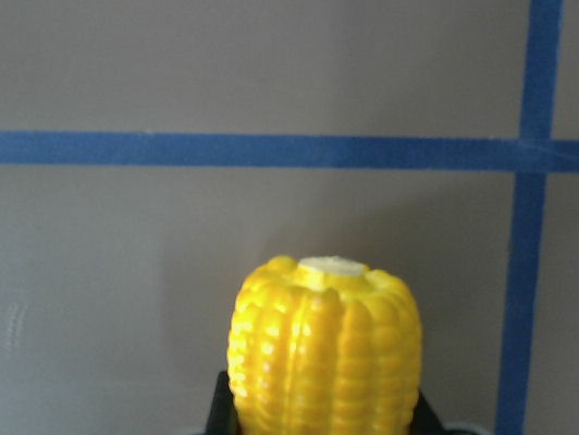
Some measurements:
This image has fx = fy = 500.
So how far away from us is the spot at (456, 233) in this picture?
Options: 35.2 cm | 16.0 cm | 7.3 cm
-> 16.0 cm
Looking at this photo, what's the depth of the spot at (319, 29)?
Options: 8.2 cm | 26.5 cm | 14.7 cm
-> 14.7 cm
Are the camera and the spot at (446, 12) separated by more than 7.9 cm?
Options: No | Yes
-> Yes
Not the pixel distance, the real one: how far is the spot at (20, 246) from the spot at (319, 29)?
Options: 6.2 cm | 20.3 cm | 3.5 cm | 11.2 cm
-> 11.2 cm
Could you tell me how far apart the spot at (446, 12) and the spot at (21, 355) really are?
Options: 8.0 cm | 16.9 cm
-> 16.9 cm
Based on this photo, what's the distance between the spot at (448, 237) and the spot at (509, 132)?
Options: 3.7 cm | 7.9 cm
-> 3.7 cm
